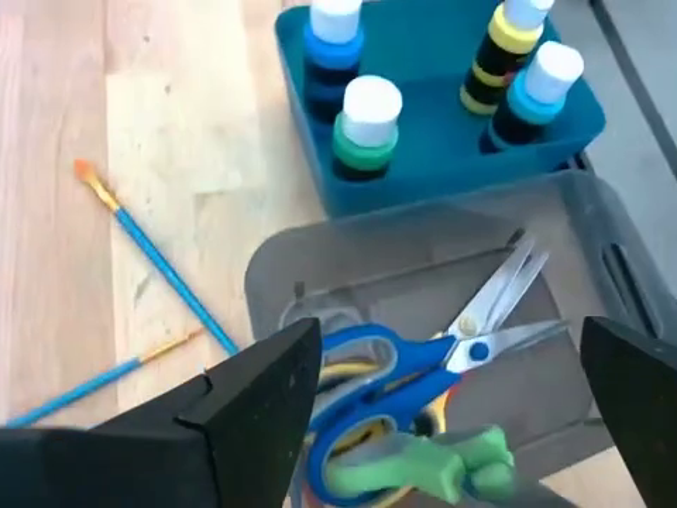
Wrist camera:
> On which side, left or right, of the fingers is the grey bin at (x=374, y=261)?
Left.
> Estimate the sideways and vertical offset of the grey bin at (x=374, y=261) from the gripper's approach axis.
Left 0.031 meters and down 0.049 meters.
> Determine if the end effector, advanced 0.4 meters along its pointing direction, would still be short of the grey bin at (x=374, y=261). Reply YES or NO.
NO
